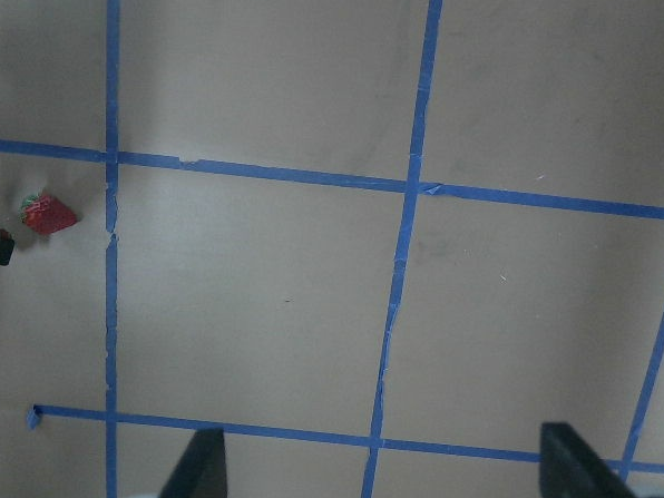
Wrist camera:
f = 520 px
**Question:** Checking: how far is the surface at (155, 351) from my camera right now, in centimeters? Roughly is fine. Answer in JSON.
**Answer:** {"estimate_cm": 46}

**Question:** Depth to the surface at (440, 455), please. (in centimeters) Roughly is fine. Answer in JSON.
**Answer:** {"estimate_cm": 48}

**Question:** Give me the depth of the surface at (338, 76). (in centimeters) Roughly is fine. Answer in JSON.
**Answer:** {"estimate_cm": 40}

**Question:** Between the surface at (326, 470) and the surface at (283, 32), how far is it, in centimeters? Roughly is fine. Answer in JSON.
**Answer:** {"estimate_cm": 38}

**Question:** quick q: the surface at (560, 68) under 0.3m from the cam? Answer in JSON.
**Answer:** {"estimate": false}

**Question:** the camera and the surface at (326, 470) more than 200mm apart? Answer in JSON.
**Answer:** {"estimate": true}

